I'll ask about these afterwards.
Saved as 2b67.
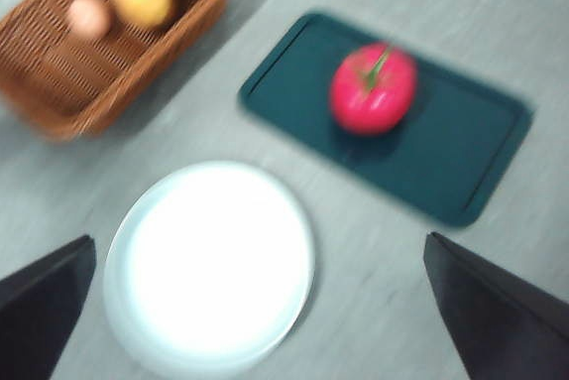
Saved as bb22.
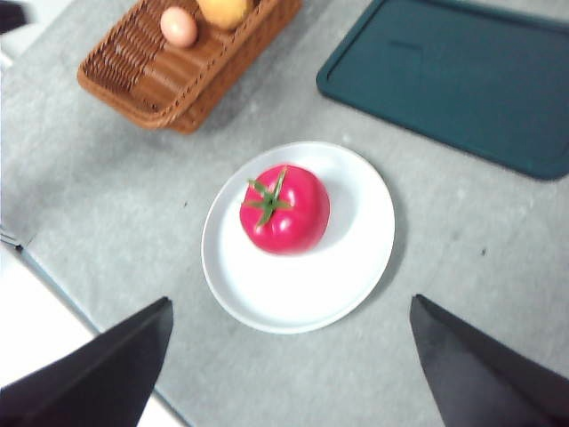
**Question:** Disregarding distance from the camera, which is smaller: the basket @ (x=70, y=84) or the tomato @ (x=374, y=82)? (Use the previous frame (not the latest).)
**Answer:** The tomato.

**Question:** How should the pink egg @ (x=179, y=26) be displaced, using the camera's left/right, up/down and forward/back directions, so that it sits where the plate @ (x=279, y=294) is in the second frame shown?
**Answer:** 129 millimetres to the right; 306 millimetres down; 137 millimetres back.

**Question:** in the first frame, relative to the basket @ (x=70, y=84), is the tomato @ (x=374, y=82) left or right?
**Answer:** Right.

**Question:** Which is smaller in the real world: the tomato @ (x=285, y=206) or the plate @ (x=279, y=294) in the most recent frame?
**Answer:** The tomato.

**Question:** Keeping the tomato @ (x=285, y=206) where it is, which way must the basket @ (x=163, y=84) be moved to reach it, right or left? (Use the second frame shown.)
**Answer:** Right.

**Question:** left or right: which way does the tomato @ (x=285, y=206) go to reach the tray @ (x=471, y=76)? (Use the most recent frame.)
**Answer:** Right.

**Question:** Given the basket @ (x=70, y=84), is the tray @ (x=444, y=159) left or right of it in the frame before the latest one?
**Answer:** Right.

